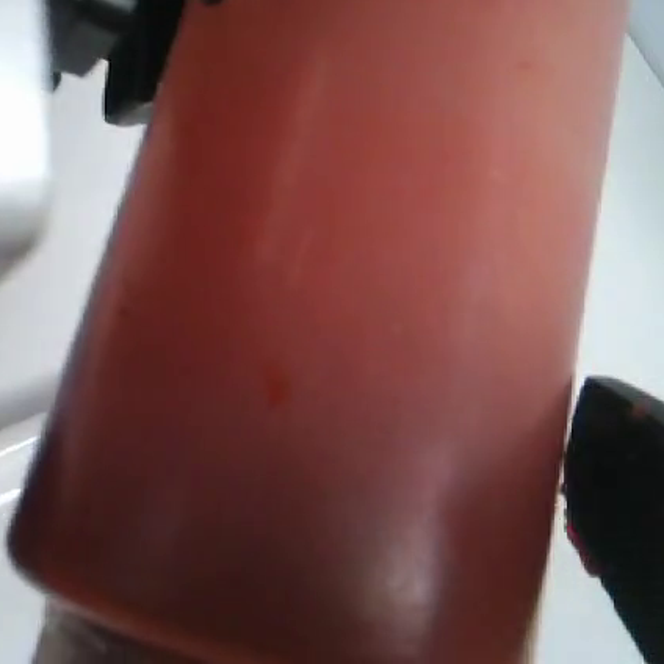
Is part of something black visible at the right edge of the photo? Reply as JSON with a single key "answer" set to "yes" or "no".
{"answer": "yes"}
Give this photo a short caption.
Close-up of a smooth cylindrical object
Shift the hand to face the point near (334, 304): how much over and up or down? In cm, please.
Right 0.9 centimeters; up 3.6 centimeters
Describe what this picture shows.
A smooth, reddish, roughly cylindrical object fills most of the view at a tilt, with black parts near the edges and a pale background behind it.
From the camera, how far is the point near (334, 304)? In cm, please.
About 9.0 centimeters
